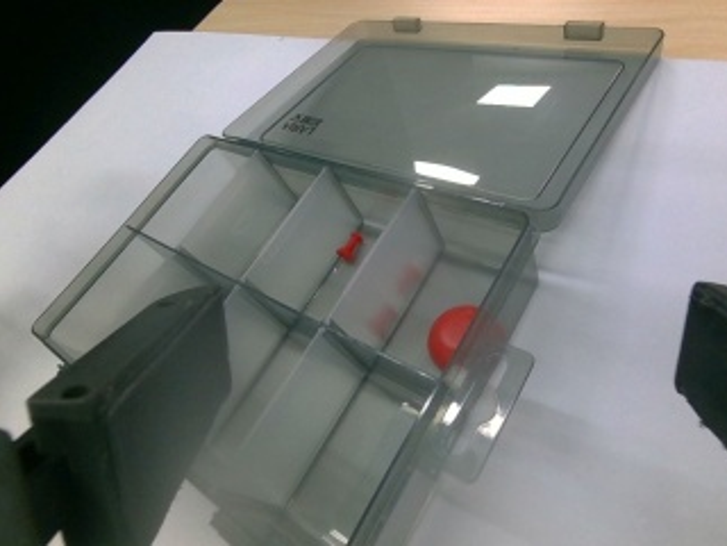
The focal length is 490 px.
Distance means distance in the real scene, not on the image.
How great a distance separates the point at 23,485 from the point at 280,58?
37.3cm

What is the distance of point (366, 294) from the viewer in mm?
188

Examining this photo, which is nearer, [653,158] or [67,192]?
[653,158]

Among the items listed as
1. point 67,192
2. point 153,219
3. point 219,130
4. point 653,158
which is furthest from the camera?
point 67,192

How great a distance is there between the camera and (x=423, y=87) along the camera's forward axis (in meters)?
0.285

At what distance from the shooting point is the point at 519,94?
252mm

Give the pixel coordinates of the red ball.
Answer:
[455,333]

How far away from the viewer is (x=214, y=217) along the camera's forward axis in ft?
0.796

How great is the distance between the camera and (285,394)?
0.168 metres

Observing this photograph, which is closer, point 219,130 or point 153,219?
point 153,219

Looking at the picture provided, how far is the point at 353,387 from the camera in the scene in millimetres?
198

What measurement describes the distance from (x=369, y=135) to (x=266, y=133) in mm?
62

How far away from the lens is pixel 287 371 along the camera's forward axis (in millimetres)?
222

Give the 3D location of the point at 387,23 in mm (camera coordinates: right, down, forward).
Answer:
(17, -169, 333)

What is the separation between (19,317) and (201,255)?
171 mm

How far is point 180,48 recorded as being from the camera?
45.7cm

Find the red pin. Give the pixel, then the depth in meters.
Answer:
(348,246), 0.240 meters

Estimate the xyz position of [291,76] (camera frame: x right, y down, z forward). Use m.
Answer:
(-0.045, -0.125, 0.317)

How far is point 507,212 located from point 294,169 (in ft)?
0.395
